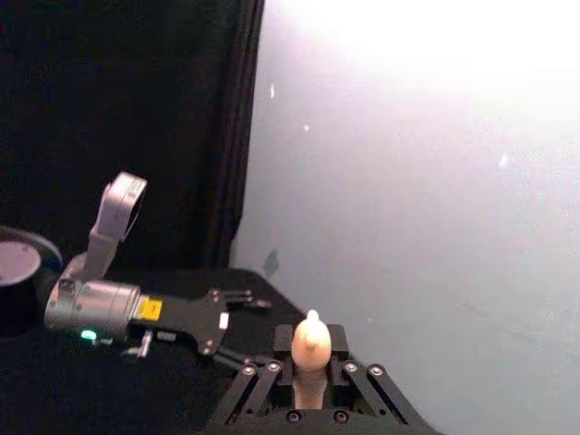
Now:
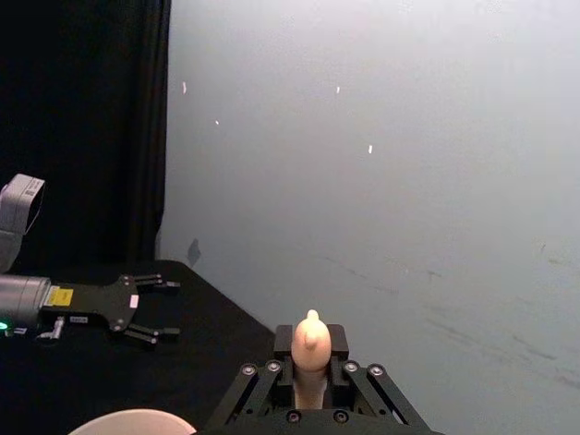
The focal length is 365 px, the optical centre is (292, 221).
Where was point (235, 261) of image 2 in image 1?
[318, 278]
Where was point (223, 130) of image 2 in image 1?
[312, 137]
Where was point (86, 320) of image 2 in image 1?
[173, 337]
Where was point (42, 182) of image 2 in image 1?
[144, 183]
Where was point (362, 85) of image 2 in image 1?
[494, 84]
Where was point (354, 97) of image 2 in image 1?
[481, 99]
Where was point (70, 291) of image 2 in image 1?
[159, 303]
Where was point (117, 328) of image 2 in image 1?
[206, 351]
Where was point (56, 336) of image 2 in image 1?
[144, 354]
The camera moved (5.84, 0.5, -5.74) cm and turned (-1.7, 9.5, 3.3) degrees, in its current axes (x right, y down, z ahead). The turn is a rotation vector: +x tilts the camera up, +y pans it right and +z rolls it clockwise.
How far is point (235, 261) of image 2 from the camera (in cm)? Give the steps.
Same point in image 1: (318, 278)
Lens distortion: small
Without the rotation = (318, 278) rotated by (1.7, -9.5, -3.3) degrees = (260, 267)
Shift in x = 260 − 235 = 25 px
Pixels from centre = 260 − 292 = -32 px
Depth = (focal length × move right − pixels from centre × move ahead) / shift = (365 × 5.84 − (-32) × (-5.74)) / 25 = (2131.6 − 183.68) / 25 = 1947.92 / 25 = 77.9 cm
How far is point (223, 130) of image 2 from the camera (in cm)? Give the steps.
Same point in image 1: (312, 137)
Lens distortion: small
Without the rotation = (312, 137) rotated by (1.7, -9.5, -3.3) degrees = (246, 126)
Shift in x = 246 − 223 = 23 px
Pixels from centre = 246 − 292 = -46 px
Depth = (focal length × move right − pixels from centre × move ahead) / shift = (365 × 5.84 − (-46) × (-5.74)) / 23 = (2131.6 − 264.04) / 23 = 1867.56 / 23 = 81.2 cm
